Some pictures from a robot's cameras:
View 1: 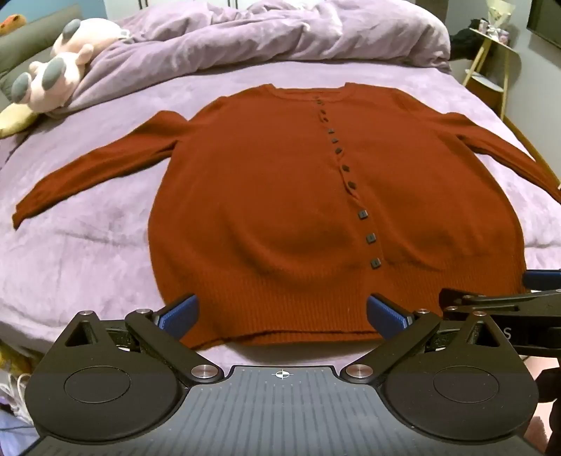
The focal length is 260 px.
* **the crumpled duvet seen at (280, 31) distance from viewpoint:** 58.1 centimetres
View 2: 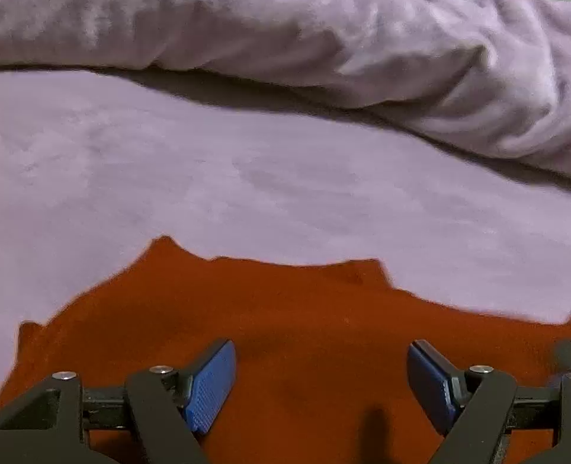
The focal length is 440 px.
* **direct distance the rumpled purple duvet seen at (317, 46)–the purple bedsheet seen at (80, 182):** 24.2 centimetres
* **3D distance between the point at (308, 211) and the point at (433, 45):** 22.6 centimetres
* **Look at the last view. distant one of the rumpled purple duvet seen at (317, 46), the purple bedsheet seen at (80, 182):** The rumpled purple duvet
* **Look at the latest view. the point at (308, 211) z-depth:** 29.6 centimetres
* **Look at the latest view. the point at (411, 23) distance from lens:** 38.5 centimetres
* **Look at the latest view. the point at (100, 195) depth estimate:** 25.9 centimetres
